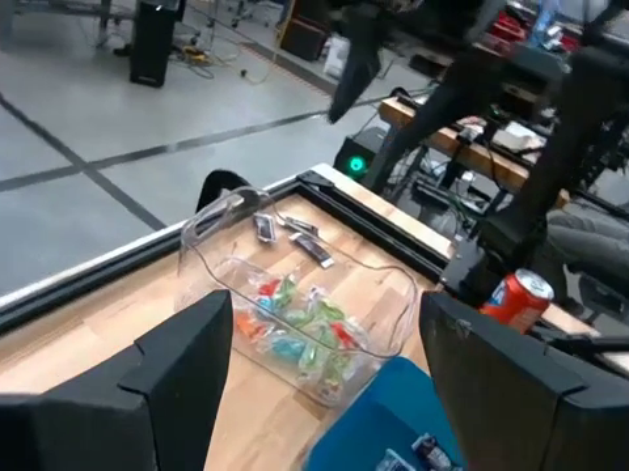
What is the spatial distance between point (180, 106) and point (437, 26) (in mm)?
3126

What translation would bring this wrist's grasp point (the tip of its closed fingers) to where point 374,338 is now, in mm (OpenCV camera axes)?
(74, 117, 460)

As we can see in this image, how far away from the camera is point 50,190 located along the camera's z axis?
1.84 m

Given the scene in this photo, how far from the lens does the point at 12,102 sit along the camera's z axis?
7.530 feet

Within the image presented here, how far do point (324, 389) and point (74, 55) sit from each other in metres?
3.58

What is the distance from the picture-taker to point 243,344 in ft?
1.56

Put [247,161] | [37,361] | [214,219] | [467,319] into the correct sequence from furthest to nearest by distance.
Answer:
1. [247,161]
2. [214,219]
3. [37,361]
4. [467,319]

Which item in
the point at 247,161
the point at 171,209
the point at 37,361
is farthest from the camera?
the point at 247,161

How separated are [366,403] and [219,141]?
8.668ft

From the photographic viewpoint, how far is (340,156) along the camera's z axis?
2.38m

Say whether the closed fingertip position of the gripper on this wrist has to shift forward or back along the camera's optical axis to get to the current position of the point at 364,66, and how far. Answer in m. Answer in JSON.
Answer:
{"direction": "forward", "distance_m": 0.203}

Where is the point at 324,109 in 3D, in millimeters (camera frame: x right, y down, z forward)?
(92, -1274, 4301)

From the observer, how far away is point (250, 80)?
4.21 m

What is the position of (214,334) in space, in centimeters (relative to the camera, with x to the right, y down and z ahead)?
(-2.1, 2.0, 8.5)

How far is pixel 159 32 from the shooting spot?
3071 mm

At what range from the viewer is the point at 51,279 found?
1.422 feet

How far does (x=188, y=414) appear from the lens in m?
0.07

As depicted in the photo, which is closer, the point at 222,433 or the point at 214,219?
the point at 222,433

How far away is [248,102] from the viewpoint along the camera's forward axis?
12.150ft

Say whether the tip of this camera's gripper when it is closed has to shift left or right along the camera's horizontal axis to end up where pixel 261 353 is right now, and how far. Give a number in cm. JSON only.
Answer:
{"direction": "left", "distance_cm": 6.5}

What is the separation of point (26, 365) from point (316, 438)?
27.9 centimetres

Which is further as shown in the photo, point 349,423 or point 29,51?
point 29,51

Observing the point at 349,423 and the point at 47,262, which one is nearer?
the point at 349,423

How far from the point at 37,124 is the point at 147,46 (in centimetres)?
122.6

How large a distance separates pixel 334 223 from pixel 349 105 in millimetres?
458

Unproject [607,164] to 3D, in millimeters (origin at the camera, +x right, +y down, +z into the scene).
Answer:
(1185, -289, 1771)

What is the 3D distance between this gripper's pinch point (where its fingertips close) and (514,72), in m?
0.24
